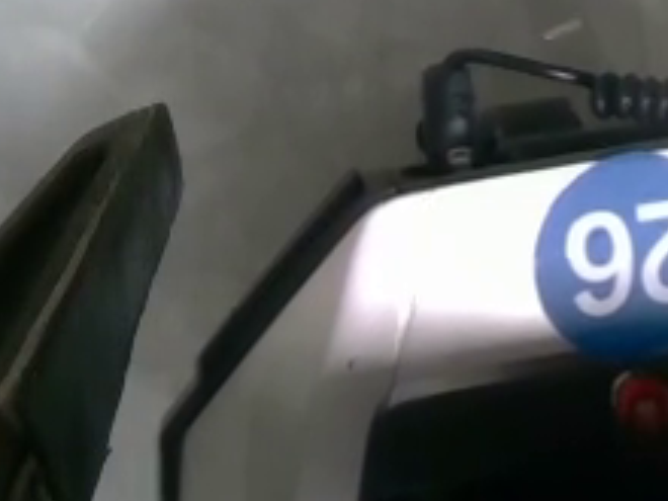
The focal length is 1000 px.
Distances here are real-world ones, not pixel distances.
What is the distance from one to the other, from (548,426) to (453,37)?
283 millimetres

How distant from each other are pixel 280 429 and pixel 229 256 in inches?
9.11

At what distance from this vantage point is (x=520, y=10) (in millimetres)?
630

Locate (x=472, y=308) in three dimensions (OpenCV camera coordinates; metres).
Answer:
(0.062, 0.025, 0.442)

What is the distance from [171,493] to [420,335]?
0.141 meters

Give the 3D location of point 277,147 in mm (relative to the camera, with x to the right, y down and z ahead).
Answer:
(-35, -68, 653)

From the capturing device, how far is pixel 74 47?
62.4cm

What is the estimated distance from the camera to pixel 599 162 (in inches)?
16.81

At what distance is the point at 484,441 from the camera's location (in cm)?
46.1

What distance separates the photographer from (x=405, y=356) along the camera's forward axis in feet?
1.475

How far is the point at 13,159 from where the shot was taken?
647mm

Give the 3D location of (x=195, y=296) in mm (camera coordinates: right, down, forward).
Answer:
(-89, 29, 680)

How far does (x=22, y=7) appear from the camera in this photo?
61.7 cm

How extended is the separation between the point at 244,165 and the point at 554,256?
273 millimetres

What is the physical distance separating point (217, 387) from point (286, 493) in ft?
0.191

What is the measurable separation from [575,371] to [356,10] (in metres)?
0.288

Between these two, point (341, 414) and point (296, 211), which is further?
point (296, 211)

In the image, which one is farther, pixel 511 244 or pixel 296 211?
pixel 296 211

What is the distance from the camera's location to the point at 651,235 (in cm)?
43.6

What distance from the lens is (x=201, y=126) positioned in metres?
0.642
